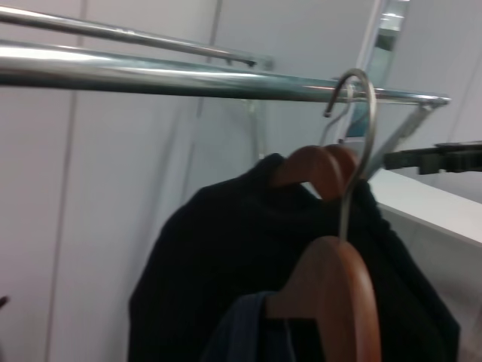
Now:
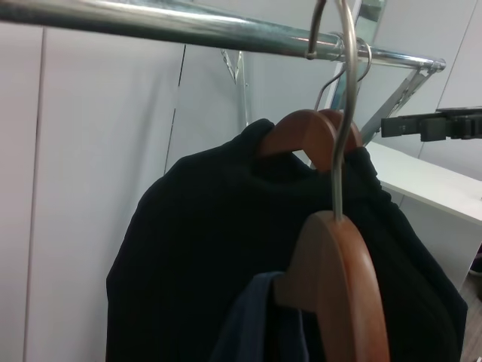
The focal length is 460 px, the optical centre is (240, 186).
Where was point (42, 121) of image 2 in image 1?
[71, 153]
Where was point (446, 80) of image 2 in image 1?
[459, 111]
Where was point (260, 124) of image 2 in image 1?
[271, 159]
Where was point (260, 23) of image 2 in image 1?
[270, 76]
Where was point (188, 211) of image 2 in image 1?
[205, 237]
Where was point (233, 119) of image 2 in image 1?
[247, 149]
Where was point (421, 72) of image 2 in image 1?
[424, 108]
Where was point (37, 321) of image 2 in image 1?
[59, 343]
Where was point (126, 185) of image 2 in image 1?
[146, 212]
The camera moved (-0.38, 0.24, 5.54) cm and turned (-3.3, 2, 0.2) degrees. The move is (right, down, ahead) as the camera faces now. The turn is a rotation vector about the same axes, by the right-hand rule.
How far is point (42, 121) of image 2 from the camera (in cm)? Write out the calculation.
Match in image 1: (71, 153)
Lens distortion: small
Corrected for the turn = (71, 153) rotated by (3.3, -2, -0.2) degrees = (51, 126)
Parallax in x = 51 - 42 = 9 px, too small to triangulate
Estimated depth: about 93.9 cm
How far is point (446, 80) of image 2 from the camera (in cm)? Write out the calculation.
Match in image 1: (459, 111)
Lens distortion: small
Corrected for the turn = (459, 111) rotated by (3.3, -2, -0.2) degrees = (442, 84)
Parallax in x = 442 - 446 = -4 px, too small to triangulate
Estimated depth: about 211.9 cm
